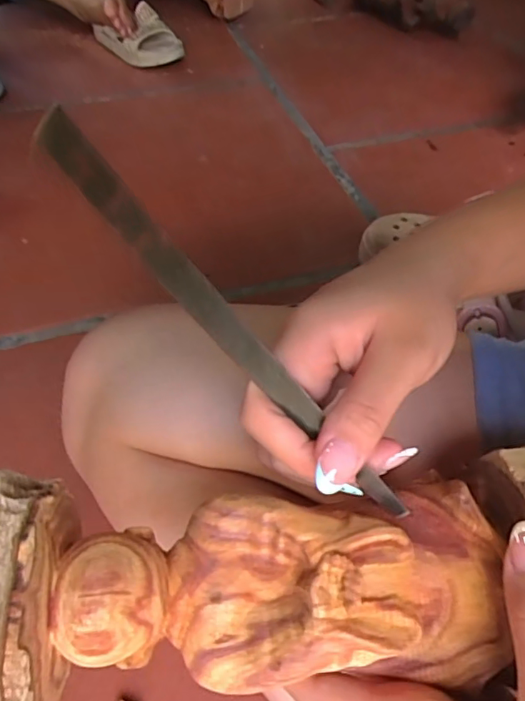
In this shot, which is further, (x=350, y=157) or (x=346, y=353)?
(x=350, y=157)

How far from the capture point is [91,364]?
312 mm

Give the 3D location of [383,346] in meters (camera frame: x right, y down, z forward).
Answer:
(0.046, -0.001, 0.190)

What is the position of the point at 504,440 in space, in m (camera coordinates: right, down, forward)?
(0.129, 0.048, 0.268)

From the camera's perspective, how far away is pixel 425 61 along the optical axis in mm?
968

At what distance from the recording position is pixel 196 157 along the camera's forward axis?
0.74 m

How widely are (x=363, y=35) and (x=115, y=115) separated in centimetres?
56.0

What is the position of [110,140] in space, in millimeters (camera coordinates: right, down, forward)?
(-227, -312, 754)

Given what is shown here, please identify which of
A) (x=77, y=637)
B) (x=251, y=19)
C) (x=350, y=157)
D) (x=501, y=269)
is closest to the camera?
(x=77, y=637)

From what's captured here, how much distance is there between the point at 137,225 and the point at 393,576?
15.5 cm

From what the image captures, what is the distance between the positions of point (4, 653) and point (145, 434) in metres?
0.14

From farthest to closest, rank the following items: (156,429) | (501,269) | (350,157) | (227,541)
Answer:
(350,157), (156,429), (501,269), (227,541)

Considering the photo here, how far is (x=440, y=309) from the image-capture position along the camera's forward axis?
205 millimetres

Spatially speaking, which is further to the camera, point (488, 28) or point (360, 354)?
point (488, 28)

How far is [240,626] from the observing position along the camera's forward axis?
0.18m

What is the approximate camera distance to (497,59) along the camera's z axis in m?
1.00

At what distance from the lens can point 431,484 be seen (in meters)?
0.21

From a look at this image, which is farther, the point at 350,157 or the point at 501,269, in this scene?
the point at 350,157

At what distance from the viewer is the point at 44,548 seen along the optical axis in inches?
6.59

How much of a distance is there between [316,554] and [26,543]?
0.10 metres

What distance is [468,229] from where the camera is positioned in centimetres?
23.0

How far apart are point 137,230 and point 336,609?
14.9cm

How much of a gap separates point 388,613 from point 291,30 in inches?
47.47
